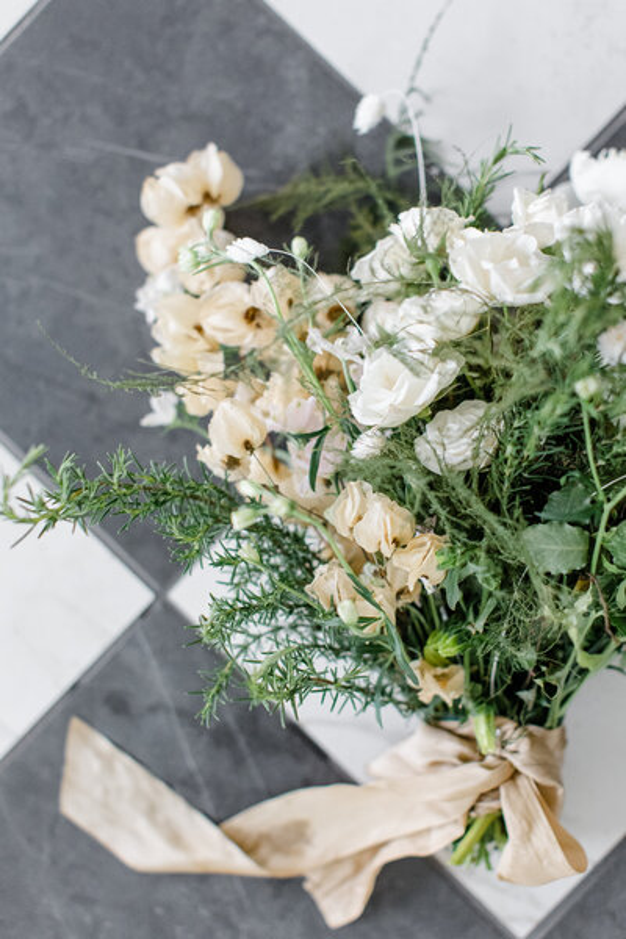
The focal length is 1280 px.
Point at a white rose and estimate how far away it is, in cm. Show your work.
Location: (428, 318)
Edge pixels: (370, 327), (484, 309)
Span in pixels = √((484 − 370)² + (327 − 309)²) = 115 px
Actual span ≈ 5.3 cm
Depth = focal length × actual span / span in pixels = 1280 × 5.3 / 115 = 59.0 cm
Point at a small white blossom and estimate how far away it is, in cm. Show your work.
Location: (399, 387)
Edge pixels: (351, 407), (462, 360)
Span in pixels = √((462 − 351)² + (407 − 360)²) = 121 px
Actual span ≈ 5.4 cm
Depth = focal length × actual span / span in pixels = 1280 × 5.4 / 121 = 57.1 cm
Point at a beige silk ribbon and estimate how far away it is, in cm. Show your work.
Location: (334, 816)
Edge pixels: (71, 820), (559, 806)
Span in pixels = √((559 − 71)² + (820 − 806)²) = 488 px
Actual span ≈ 32.1 cm
Depth = focal length × actual span / span in pixels = 1280 × 32.1 / 488 = 84.2 cm
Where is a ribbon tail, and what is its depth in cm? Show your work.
Location: (140, 813)
Edge pixels: (66, 761), (266, 875)
Span in pixels = √((266 − 66)² + (875 − 761)²) = 230 px
Actual span ≈ 15.9 cm
Depth = focal length × actual span / span in pixels = 1280 × 15.9 / 230 = 88.5 cm
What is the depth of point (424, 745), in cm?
80.1
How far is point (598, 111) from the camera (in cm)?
86.8
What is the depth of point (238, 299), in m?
0.754
